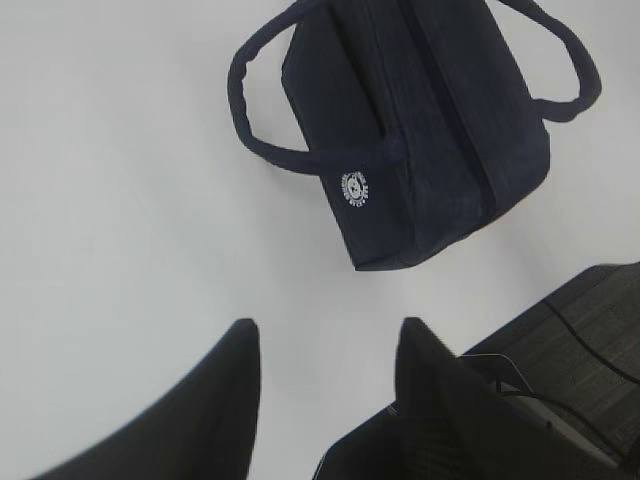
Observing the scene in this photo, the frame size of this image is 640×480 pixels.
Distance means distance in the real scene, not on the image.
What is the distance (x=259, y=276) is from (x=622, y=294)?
4.052 ft

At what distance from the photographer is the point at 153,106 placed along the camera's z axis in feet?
1.632

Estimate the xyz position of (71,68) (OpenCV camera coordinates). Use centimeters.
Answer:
(-24.9, -15.5, 49.6)

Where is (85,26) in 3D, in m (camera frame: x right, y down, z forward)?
(-0.239, -0.201, 0.505)

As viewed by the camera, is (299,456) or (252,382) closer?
(252,382)

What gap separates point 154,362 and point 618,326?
128.9cm

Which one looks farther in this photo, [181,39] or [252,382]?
[181,39]

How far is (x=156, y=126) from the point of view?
1.621 ft

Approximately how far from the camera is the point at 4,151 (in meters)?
0.476

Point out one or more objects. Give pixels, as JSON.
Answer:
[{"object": "small round white logo", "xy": [353, 187]}]

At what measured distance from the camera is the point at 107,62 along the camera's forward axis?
1.643ft

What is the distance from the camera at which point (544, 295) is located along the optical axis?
0.500 m

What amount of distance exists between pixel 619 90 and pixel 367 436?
0.457 meters

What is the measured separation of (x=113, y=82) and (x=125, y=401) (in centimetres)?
30.8

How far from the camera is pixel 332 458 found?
45.1 centimetres

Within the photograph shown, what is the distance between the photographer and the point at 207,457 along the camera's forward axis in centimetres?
7.0

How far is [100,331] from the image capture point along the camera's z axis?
0.455 m
